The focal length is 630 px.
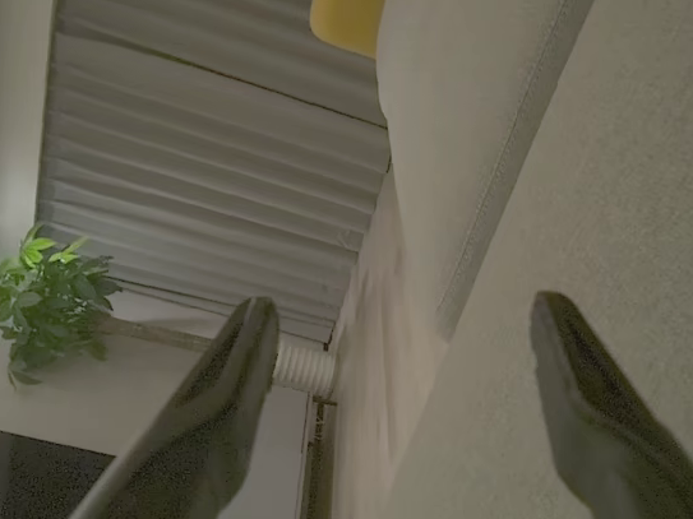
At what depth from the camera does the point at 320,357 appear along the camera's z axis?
3.863 m

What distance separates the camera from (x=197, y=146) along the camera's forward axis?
4.062m

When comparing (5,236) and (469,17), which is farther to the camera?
(5,236)

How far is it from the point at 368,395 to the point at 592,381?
2.651m

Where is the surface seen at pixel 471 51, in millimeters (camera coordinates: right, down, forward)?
(145, -242, 721)

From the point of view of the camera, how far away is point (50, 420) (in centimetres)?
329.9

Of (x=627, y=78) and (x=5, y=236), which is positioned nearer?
(x=627, y=78)

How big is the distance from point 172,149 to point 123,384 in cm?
147.6

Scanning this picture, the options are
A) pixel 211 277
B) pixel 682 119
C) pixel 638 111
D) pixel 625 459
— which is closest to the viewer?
pixel 625 459

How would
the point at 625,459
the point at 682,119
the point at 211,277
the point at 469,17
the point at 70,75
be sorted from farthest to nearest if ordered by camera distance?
the point at 211,277
the point at 70,75
the point at 469,17
the point at 682,119
the point at 625,459

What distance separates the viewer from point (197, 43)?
380.2cm

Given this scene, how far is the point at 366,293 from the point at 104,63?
210.3cm

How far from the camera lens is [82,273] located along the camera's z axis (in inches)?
144.09

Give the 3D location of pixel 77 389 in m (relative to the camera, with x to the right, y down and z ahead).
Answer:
(-1.465, 0.711, 3.523)

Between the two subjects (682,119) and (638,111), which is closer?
(682,119)

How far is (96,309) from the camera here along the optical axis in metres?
3.742

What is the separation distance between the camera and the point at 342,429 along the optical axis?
10.173ft

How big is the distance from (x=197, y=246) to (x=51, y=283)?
1.025 m

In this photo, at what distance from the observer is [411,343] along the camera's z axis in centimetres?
218.0

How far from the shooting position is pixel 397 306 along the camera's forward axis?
2.570 m

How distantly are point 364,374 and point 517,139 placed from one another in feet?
7.896

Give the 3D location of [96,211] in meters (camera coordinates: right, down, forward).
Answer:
(-1.643, -0.319, 4.264)

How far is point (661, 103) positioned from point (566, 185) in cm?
7.8
